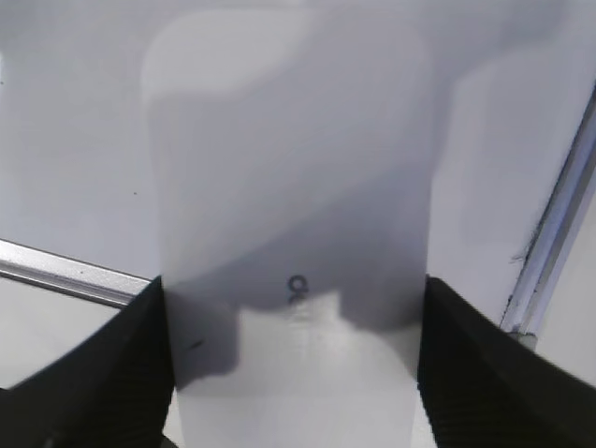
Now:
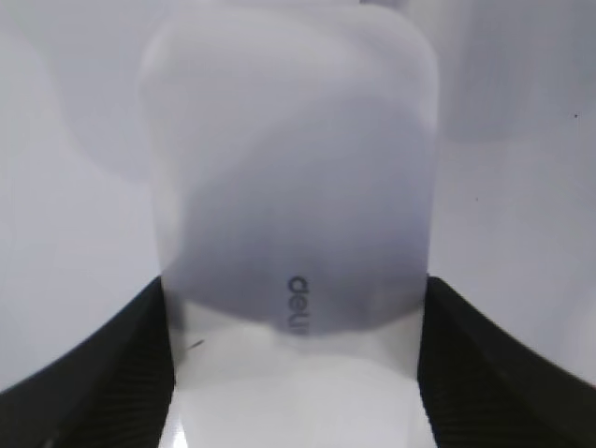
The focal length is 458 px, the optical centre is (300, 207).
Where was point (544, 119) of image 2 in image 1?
out of view
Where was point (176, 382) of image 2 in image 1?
moved
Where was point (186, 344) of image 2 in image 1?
moved
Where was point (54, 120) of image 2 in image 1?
out of view
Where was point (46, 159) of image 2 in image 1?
out of view
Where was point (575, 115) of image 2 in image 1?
out of view
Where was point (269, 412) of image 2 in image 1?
out of view
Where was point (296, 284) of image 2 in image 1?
moved
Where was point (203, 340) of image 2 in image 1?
moved
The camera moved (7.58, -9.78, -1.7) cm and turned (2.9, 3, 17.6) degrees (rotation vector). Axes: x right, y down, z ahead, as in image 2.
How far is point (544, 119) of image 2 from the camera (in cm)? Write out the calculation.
Same point in image 1: out of view, so can't triangulate
Depth ≈ 27.1 cm
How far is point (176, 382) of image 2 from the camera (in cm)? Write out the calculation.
Same point in image 1: it moved, so can't triangulate
Depth ≈ 11.6 cm
